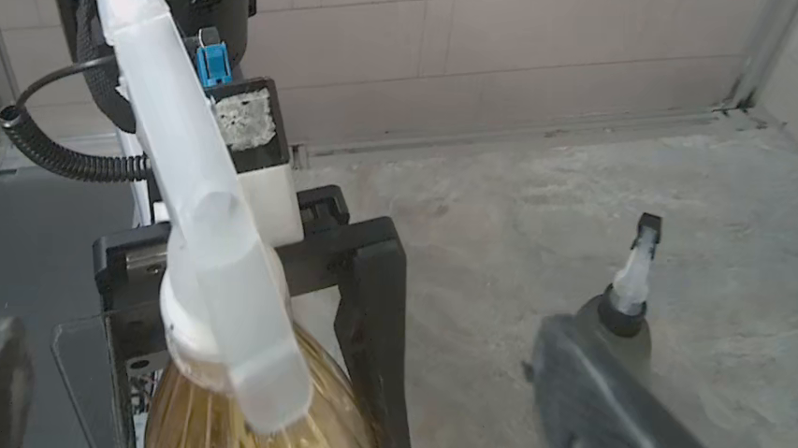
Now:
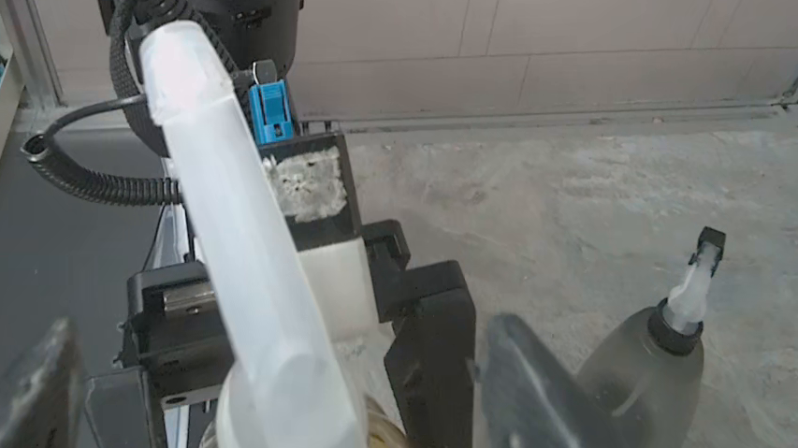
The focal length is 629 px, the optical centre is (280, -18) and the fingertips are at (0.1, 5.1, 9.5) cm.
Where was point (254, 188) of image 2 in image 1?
[187, 75]
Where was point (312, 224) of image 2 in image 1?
[246, 152]
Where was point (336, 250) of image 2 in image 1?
[266, 173]
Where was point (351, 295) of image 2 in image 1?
[280, 213]
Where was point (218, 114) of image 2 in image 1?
[156, 27]
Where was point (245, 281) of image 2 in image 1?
[174, 144]
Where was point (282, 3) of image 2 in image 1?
out of view
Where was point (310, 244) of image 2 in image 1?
[242, 168]
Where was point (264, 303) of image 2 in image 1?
[193, 154]
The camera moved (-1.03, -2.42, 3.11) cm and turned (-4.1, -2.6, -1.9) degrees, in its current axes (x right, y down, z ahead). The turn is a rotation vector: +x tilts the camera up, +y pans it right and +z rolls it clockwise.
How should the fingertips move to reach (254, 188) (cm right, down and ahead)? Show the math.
Same point in image 1: (187, 75)
Lens distortion: small
With the camera's turn undone = (187, 75) rotated by (4.1, 2.6, 1.9) degrees = (214, 26)
Shift in y = 26 - 188 = -162 px
Pixels from centre = 26 - (-18) = 44 px
Depth = (focal length * move down - pixels from centre * move ahead) / shift = (629 * (-2.42) - 44 * 3.11) / (-162) = (-1522.18 - 136.84) / (-162) = -1659.02 / (-162) = 10.2 cm
Right of the camera ≈ -0.4 cm
Down from the camera ≈ 3.1 cm
Offset = (right, down, depth) - fingertips = (-0.4, 3.1, 10.2) - (0.1, 5.1, 9.5) = (-0.5, -2.0, 0.7) cm
Would closing now pinch that exact spot? maybe
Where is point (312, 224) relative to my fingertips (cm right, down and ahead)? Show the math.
Same point in image 1: (246, 152)
Lens distortion: small
With the camera's turn undone = (246, 152) rotated by (4.1, 2.6, 1.9) degrees = (270, 104)
Shift in y = 104 - 224 = -120 px
Pixels from centre = 104 - (-18) = 122 px
Depth = (focal length * move down - pixels from centre * move ahead) / shift = (629 * (-2.42) - 122 * 3.11) / (-120) = (-1522.18 - 379.42) / (-120) = -1901.6 / (-120) = 15.8 cm
Right of the camera ≈ 0.8 cm
Down from the camera ≈ 5.7 cm
Offset = (right, down, depth) - fingertips = (0.8, 5.7, 15.8) - (0.1, 5.1, 9.5) = (0.7, 0.6, 6.3) cm
Would closing now pinch that exact spot? no
